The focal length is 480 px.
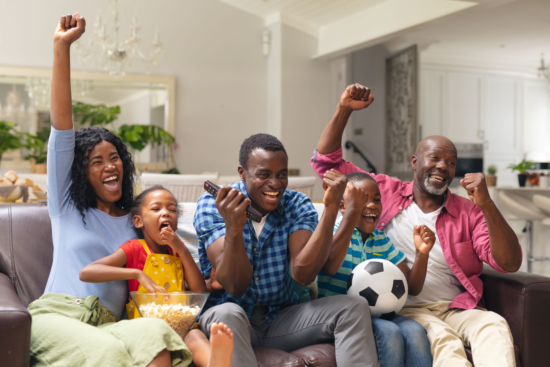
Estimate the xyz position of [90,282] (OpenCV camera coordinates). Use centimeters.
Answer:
(-59, 32, 153)

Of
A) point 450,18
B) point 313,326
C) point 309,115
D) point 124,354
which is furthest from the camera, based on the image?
point 309,115

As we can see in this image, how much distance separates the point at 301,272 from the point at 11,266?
1.04m

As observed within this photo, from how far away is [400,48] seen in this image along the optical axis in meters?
6.08

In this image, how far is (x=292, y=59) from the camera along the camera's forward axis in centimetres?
605

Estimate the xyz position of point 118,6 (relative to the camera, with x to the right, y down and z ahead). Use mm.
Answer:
(-1772, -2006, 5434)

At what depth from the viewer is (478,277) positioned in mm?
1868

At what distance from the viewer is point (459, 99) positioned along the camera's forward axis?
702cm

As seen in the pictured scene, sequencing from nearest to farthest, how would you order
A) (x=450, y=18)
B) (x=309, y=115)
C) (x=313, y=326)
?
(x=313, y=326) → (x=450, y=18) → (x=309, y=115)

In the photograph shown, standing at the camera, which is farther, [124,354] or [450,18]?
[450,18]

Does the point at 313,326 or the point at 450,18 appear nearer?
the point at 313,326

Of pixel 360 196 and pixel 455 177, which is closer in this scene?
pixel 360 196

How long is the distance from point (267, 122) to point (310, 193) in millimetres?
2979

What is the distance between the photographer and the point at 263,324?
1.62 meters

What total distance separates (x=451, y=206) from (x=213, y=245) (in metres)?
0.99

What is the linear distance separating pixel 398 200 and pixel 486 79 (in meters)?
6.07

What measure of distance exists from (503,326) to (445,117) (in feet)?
18.9

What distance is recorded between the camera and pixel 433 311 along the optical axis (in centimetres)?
180

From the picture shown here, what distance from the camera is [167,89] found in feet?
18.8

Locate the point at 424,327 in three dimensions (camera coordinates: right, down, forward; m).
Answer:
(0.52, 0.49, 1.65)

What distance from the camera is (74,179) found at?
1655 mm

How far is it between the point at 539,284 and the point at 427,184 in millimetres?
523

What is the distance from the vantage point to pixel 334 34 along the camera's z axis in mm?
5984
